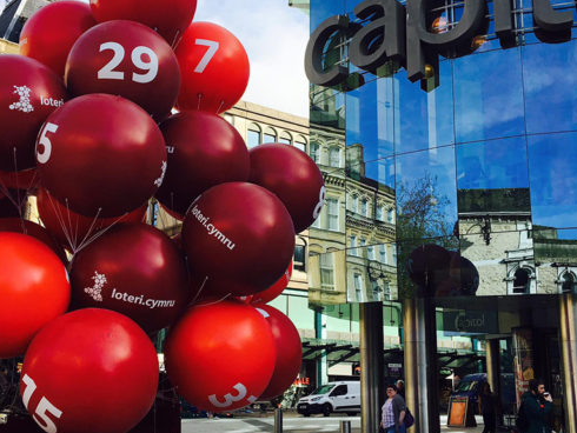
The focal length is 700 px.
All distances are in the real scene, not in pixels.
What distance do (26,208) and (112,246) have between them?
135 centimetres

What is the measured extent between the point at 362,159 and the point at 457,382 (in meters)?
24.2

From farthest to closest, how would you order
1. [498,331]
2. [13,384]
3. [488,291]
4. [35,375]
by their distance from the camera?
[498,331]
[488,291]
[13,384]
[35,375]

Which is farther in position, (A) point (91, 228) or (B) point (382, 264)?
(B) point (382, 264)

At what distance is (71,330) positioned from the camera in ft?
18.6

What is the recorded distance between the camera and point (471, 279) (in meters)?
14.8

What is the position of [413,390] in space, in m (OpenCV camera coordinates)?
(2.87, 3.98, 16.21)

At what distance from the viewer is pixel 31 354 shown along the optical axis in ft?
18.6

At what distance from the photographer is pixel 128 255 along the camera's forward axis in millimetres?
6211

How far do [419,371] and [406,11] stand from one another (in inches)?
326

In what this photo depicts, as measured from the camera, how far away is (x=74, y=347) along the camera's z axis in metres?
5.53

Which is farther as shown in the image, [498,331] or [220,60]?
[498,331]

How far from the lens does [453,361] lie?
44.4 m

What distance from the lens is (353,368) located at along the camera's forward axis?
42572mm

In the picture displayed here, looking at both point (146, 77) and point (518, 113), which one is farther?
point (518, 113)

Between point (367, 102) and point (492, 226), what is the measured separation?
453cm

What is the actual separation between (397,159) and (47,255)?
38.0 feet

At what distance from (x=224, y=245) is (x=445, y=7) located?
37.9ft

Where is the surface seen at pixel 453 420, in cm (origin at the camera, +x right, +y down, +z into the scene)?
(609, 753, 2614)

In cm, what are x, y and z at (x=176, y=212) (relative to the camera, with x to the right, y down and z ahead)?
(-118, -4, 726)

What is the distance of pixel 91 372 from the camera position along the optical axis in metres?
5.51

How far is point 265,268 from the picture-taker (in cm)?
641

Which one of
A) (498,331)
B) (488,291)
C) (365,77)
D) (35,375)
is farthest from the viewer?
(498,331)
